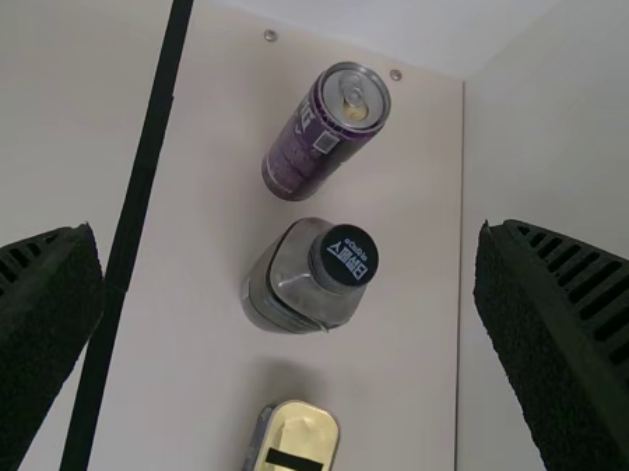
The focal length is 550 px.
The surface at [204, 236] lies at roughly 46.6 centimeters from the camera.
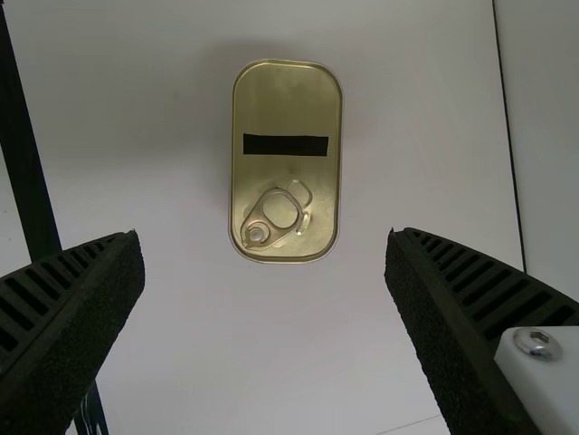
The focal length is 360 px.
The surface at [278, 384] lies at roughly 23.4 centimeters from the camera.
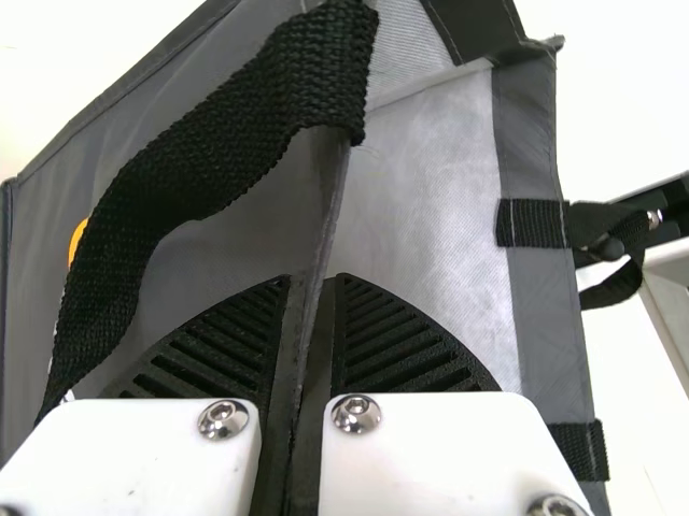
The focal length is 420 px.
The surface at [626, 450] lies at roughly 50.9 centimeters from the camera.
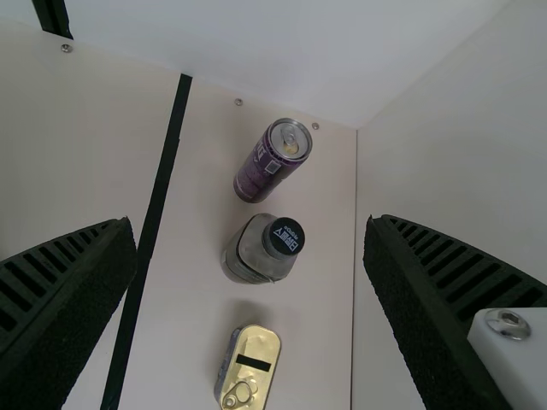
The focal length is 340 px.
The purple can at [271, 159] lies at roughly 37.7 centimeters from the camera.
